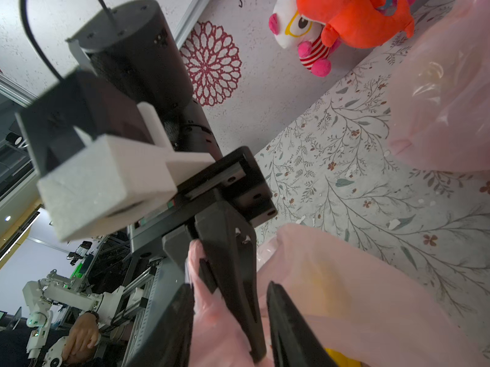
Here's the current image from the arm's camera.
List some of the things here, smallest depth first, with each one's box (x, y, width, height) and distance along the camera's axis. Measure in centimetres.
orange plush toy: [297, 0, 117, 48]; 37.5 cm
pink and white plush toy: [269, 0, 72, 77]; 44.0 cm

